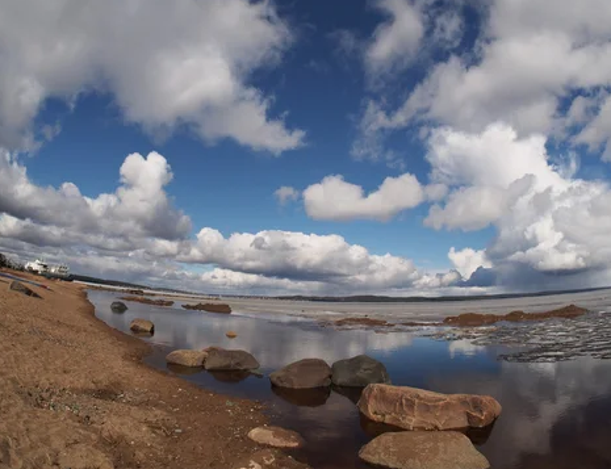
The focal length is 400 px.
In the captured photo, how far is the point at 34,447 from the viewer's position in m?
10.1

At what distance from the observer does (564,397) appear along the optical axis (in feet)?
56.1

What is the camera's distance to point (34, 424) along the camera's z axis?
11223 millimetres

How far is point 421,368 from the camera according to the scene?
25867 millimetres

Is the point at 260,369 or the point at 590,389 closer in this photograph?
the point at 590,389

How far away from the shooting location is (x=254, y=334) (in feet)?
149

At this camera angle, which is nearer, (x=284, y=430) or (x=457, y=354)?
(x=284, y=430)

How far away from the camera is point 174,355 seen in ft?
88.9

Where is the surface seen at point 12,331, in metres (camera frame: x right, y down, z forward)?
(-14.31, 4.75, 21.35)

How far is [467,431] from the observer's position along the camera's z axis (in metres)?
14.5

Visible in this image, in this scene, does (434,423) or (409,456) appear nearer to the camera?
(409,456)

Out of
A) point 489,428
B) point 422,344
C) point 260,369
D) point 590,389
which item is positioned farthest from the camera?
point 422,344

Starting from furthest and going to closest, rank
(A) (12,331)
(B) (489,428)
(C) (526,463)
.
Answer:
(A) (12,331)
(B) (489,428)
(C) (526,463)

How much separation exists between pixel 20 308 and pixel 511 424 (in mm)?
30999

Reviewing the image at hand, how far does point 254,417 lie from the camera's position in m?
17.0

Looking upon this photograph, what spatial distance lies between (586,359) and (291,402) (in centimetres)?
1810

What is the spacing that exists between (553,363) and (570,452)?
13183mm

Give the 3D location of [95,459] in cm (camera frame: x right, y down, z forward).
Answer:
(-499, 539, 1041)

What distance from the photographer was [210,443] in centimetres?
1350

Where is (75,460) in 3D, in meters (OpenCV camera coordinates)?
(-5.31, 5.27, 10.16)

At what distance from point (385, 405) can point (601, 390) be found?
1013 cm

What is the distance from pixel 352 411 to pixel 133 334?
28.0 m

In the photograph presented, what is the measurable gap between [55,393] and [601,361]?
87.6ft
